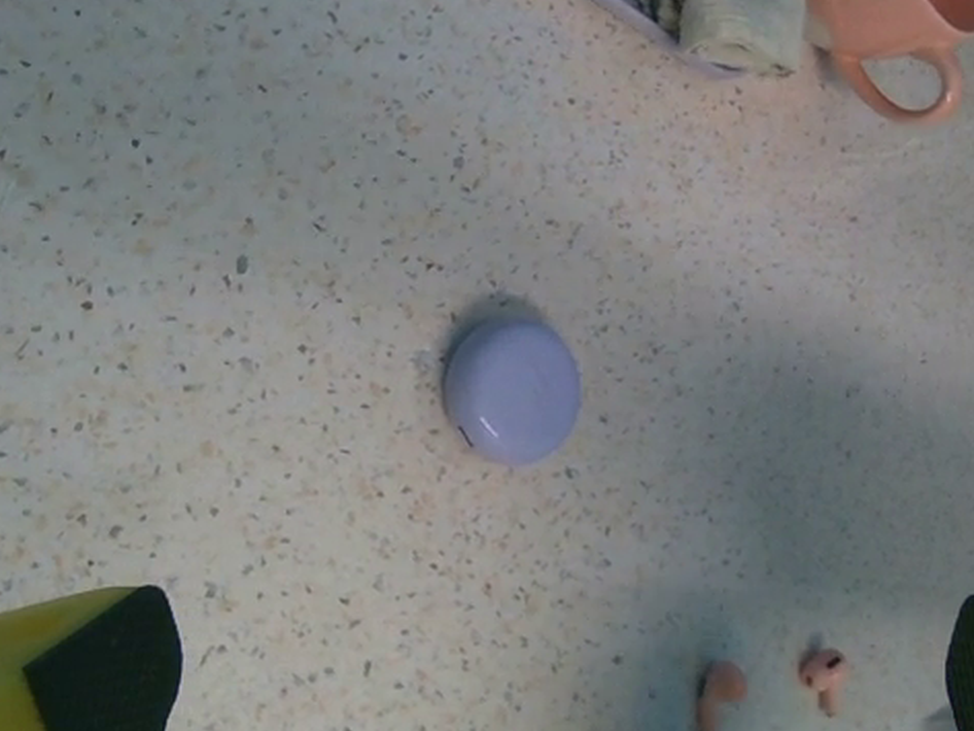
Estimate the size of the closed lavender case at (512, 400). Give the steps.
Real size ≈ 4.6 cm
Edge pixels: (507, 322), (517, 464)
Size in the image = √((517 - 507)² + (464 - 322)²) = 142 px
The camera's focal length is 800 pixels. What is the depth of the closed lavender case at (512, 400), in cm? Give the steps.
Distance from the camera = focal length · real size / size in the image = 800 · 4.6 / 142 = 25.9 cm
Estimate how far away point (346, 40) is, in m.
0.255
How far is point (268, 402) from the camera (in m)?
0.228
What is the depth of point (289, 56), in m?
0.242
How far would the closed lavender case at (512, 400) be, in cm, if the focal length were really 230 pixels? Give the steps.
Distance from the camera = focal length · real size / size in the image = 230 · 4.6 / 142 = 7.5 cm
